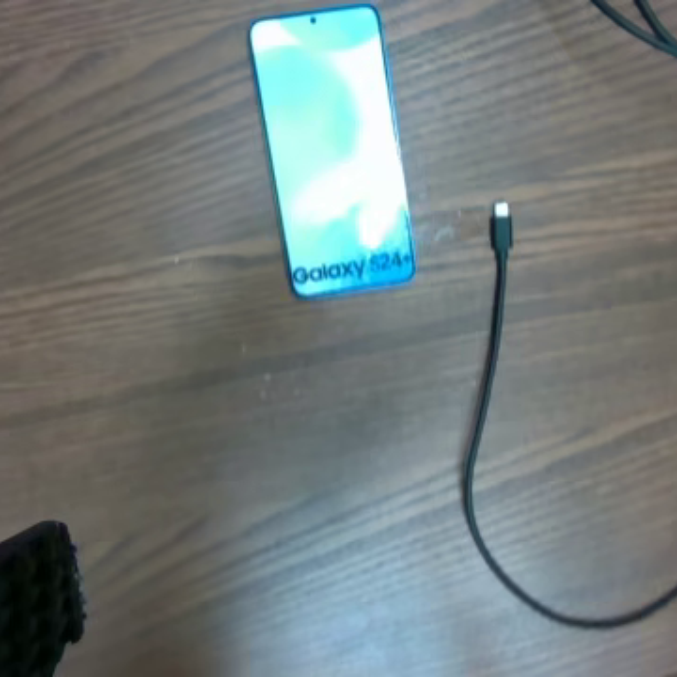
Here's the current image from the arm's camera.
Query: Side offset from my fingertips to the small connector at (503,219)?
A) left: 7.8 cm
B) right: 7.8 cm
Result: B
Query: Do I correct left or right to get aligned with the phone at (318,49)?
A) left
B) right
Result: A
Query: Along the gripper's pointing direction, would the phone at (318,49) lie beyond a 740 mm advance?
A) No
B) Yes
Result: A
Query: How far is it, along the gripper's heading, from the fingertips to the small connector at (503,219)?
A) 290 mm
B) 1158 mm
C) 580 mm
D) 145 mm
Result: A
